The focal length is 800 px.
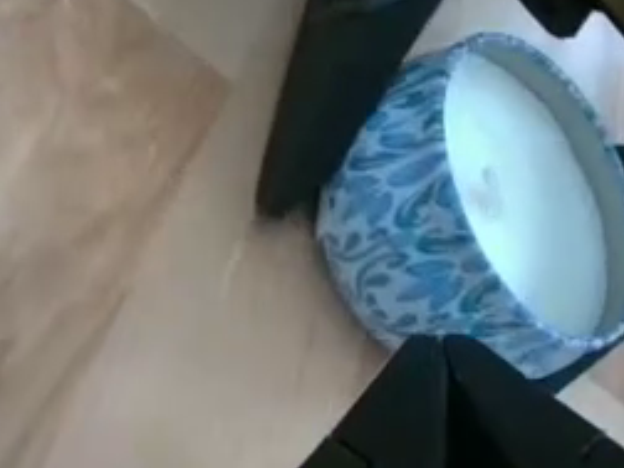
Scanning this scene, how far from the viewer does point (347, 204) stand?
156 mm

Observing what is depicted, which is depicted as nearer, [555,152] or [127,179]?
[127,179]

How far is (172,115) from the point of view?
0.511 ft

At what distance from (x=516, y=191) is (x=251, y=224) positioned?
56 millimetres

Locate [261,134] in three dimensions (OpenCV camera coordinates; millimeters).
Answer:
(-10, -21, 169)

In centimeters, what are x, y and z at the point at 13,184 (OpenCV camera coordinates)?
(-4.7, -0.8, 13.0)

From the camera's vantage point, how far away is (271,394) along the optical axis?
0.485 feet

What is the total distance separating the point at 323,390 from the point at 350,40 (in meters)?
0.067

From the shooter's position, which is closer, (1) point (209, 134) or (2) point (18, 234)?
(2) point (18, 234)

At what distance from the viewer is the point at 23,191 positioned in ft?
0.430

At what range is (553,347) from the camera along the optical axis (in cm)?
14.7

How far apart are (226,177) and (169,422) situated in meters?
0.050

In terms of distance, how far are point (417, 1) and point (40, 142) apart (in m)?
0.073

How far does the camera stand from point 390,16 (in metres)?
0.150

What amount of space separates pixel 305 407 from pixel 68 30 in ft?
0.267

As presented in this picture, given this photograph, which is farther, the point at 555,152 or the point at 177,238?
the point at 555,152

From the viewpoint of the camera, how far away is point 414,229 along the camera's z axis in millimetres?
149

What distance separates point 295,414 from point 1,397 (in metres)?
0.053

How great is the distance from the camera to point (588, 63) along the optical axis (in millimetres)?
266

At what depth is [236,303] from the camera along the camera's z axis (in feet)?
0.493

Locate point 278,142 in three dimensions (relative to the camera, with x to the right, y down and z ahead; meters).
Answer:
(-0.006, -0.018, 0.156)
